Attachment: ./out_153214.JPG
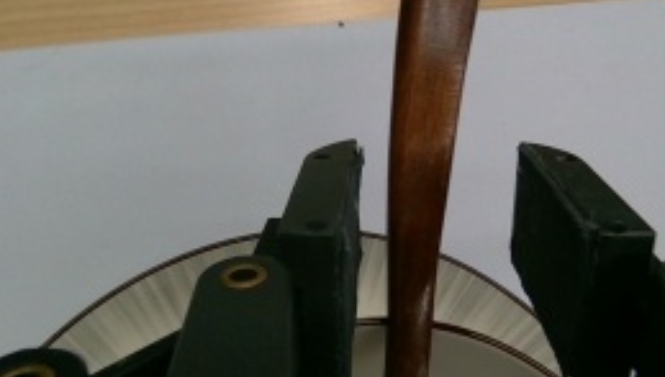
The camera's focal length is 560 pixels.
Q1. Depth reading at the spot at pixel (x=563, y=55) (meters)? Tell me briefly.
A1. Approximately 0.266m.

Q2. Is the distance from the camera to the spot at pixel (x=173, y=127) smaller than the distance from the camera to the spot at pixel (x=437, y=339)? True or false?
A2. False

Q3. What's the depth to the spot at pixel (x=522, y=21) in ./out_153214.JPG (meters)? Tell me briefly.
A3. 0.274m or so.

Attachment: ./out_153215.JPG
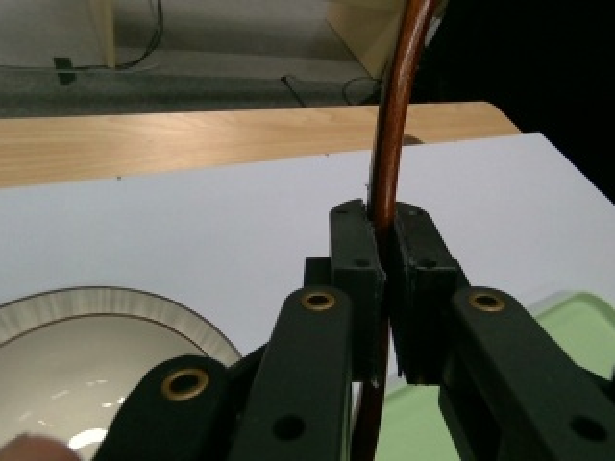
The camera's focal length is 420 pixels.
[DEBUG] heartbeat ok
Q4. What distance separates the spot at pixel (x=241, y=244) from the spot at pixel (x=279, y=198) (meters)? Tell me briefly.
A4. 0.064m

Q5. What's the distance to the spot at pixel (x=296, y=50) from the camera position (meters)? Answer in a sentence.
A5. I'd say 1.991m.

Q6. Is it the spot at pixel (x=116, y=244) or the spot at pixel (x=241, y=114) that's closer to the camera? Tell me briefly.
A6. Closer: the spot at pixel (x=116, y=244)

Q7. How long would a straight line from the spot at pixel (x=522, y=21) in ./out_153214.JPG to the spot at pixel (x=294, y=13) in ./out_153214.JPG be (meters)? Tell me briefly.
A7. ~0.117m

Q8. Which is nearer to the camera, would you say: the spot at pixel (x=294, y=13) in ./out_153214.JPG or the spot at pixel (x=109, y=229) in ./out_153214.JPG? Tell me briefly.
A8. The spot at pixel (x=109, y=229) in ./out_153214.JPG.

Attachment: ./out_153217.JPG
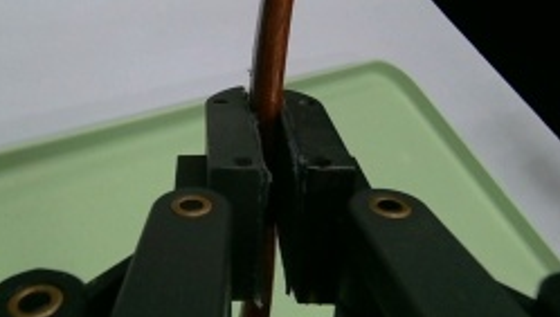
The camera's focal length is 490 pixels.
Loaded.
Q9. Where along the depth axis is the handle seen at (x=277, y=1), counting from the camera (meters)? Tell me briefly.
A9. About 0.093m.

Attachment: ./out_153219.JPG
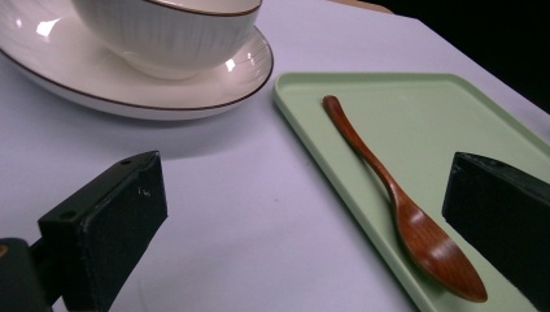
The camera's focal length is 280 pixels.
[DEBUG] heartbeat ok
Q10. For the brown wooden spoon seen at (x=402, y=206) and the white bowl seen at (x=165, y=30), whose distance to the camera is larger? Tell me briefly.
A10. The brown wooden spoon, I'd say.

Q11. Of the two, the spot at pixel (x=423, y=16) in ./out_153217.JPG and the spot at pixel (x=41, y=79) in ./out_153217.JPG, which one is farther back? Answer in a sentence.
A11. It's the spot at pixel (x=423, y=16) in ./out_153217.JPG.

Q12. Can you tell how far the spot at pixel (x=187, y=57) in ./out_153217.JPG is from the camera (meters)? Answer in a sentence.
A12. I'd estimate 0.309m.

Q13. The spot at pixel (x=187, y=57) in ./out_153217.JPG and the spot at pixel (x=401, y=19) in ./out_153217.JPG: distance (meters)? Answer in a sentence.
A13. I'd say 0.296m.

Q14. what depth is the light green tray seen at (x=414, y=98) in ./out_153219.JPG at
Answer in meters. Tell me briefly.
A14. Maybe 0.351m.

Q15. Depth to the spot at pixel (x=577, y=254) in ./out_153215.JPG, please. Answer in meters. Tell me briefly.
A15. 0.457m from the camera.

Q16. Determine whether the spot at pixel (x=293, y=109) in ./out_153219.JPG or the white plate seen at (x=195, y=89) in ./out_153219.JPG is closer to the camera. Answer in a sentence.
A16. It looks like the white plate seen at (x=195, y=89) in ./out_153219.JPG is nearer.

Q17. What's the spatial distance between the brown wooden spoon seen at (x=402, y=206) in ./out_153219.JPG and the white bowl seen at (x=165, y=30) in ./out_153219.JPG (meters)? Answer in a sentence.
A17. It's about 0.184m.

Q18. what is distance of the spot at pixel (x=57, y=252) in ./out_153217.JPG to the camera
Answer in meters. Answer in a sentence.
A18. The camera is 0.198m from the spot at pixel (x=57, y=252) in ./out_153217.JPG.

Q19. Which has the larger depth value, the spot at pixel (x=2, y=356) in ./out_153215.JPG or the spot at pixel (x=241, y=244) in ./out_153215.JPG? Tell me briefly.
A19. The spot at pixel (x=241, y=244) in ./out_153215.JPG, I'd say.

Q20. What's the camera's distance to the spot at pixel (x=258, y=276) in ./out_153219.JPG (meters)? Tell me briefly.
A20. Approximately 0.144m.

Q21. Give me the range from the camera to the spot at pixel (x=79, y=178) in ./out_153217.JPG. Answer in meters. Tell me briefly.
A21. Depth: 0.220m.

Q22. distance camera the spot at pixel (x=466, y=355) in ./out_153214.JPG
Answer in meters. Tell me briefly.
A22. Maybe 0.110m.

